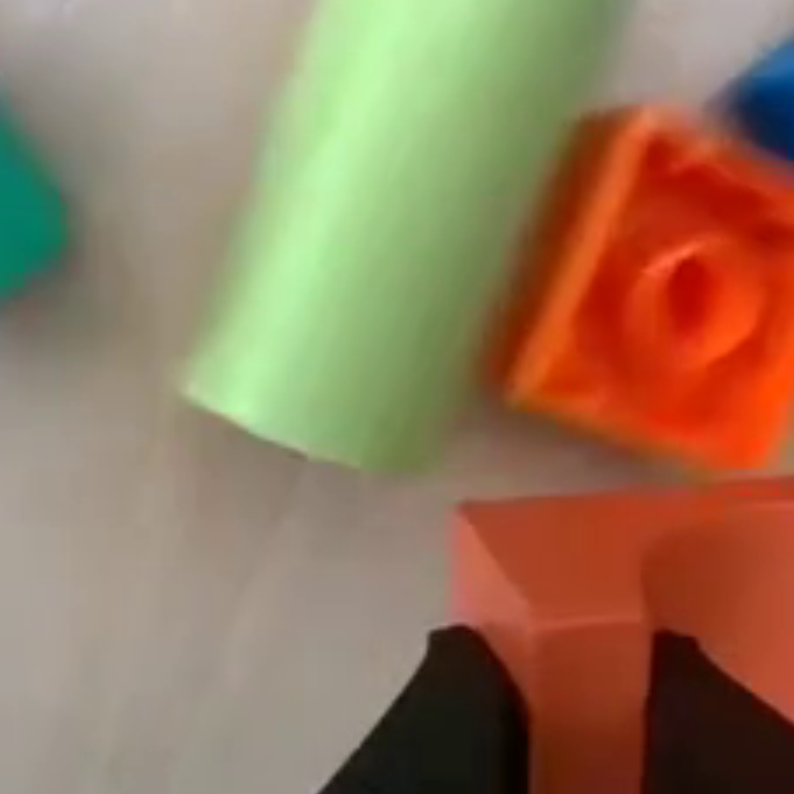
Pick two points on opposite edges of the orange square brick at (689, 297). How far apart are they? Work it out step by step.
True span ~ 3.3 cm
Opposite edges: (637, 445), (744, 146)
Span in pixels = sqrt((744 - 637)**2 + (445 - 146)**2) = 318 px
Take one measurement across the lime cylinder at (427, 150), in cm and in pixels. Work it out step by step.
True span ~ 2.8 cm
Opposite edges: (281, 99), (542, 191)
Span in pixels = sqrt((542 - 281)**2 + (191 - 99)**2) = 277 px
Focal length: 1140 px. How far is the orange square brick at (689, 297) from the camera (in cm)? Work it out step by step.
Distance = focal length * true span / span in pixels = 1140 * 3.3 / 318 = 11.8 cm
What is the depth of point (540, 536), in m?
0.109
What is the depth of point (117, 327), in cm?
12.7
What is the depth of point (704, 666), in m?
0.097
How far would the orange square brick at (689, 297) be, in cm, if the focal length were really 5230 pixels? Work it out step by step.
Distance = focal length * true span / span in pixels = 5230 * 3.3 / 318 = 54.3 cm
